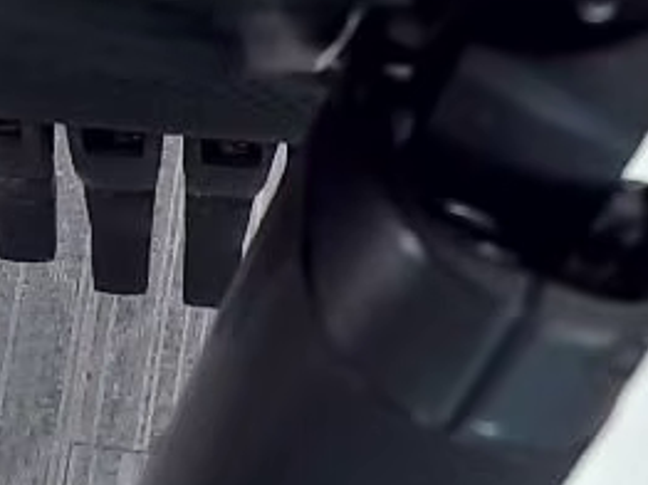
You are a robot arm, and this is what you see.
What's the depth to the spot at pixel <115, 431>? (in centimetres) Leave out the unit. 60.5
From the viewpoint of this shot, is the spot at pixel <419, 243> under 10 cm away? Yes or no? yes
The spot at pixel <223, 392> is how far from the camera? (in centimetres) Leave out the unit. 6.1
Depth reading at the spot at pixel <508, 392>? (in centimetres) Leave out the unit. 5.3
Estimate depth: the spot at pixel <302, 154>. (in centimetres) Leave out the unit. 6.1
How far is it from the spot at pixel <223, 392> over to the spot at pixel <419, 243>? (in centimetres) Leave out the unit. 2.2
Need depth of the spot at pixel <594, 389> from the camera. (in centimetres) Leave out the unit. 5.4
